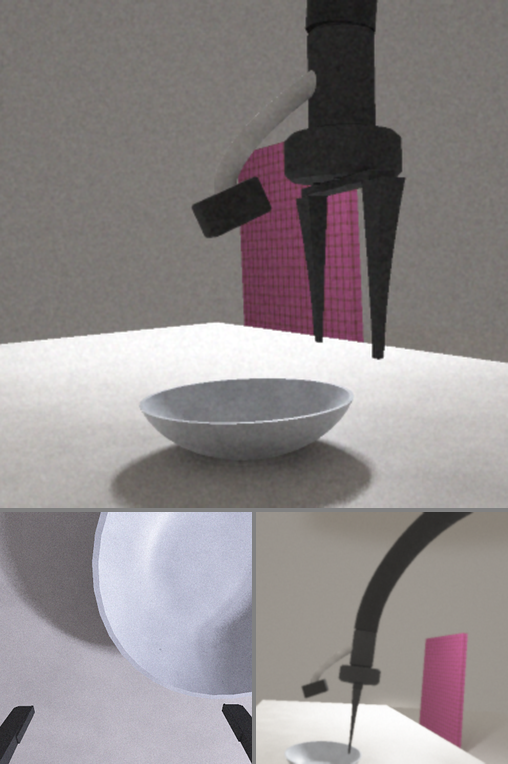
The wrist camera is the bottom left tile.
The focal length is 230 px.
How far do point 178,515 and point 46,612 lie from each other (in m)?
0.10

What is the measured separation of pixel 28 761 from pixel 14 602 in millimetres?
150

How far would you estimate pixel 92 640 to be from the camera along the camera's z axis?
164mm

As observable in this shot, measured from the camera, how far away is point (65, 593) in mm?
151

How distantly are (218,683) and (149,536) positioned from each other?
9.9 cm

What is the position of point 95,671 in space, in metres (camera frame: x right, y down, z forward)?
(-0.023, 0.026, 0.174)

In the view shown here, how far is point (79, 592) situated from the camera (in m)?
0.15

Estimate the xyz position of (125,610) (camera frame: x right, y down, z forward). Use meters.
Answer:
(0.000, -0.016, 0.135)

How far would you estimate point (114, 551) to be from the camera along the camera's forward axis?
0.12 meters

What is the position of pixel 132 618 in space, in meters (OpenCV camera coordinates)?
(0.004, -0.012, 0.138)

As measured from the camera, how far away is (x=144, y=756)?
210mm

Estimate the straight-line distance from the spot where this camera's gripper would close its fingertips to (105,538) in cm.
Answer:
7.9

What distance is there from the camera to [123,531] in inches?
4.65

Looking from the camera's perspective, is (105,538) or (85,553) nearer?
(105,538)

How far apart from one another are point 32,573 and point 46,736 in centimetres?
13.8

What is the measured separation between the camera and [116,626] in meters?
0.13

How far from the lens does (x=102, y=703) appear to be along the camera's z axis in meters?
0.19

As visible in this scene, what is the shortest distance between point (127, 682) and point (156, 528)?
10.9 cm

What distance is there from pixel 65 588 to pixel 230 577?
0.341ft

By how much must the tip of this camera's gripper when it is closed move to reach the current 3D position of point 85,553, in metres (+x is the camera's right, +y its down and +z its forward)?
(-0.026, -0.083, 0.041)

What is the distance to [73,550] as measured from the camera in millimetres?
140
